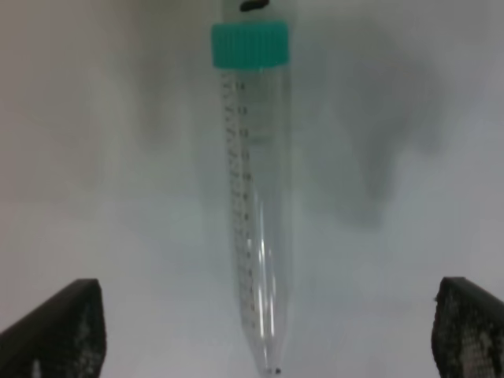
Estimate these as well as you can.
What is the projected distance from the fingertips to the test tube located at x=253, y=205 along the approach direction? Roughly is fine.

About 5 cm.

